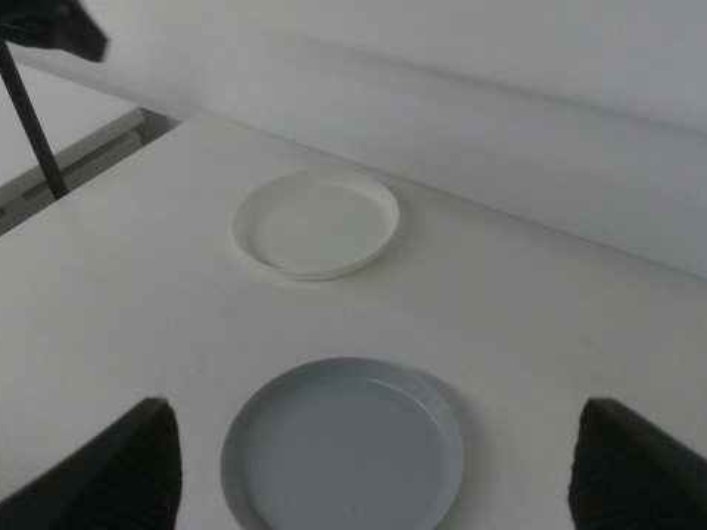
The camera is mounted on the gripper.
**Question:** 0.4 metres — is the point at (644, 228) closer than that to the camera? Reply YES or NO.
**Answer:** NO

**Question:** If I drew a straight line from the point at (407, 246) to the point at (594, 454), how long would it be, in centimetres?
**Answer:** 59.6 centimetres

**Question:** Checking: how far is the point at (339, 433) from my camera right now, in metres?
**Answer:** 0.530 metres

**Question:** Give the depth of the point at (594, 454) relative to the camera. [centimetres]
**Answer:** 11.1 centimetres

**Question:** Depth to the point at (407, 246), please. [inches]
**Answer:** 27.8 inches

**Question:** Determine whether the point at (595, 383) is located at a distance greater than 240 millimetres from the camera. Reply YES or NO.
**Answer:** YES

